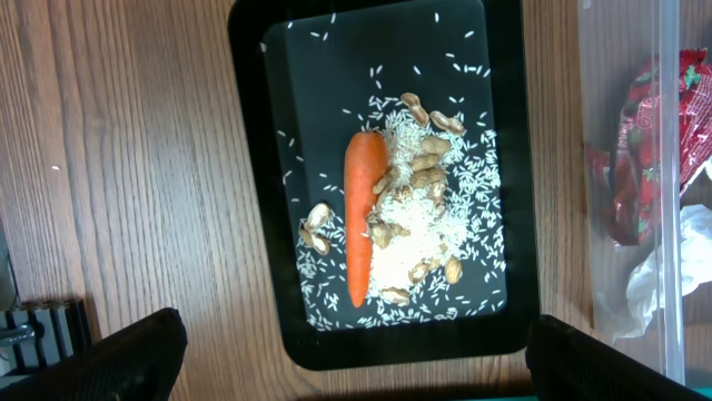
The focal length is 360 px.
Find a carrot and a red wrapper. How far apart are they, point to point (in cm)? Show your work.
Carrot: at (367, 154), depth ≈ 25.4 cm
Red wrapper: at (624, 168), depth ≈ 24.1 cm
Difference in the image plane ≈ 17.3 cm
Depth difference = 25.4 - 24.1 = 1.3 cm
Straight-line distance = √(difference in the image plane² + depth difference²) = √(17.3² + 1.3²) = 17.3 cm
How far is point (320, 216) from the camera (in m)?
0.286
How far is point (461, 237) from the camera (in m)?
0.284
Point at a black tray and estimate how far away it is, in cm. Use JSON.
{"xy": [487, 334], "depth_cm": 29.0}
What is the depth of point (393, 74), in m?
0.269
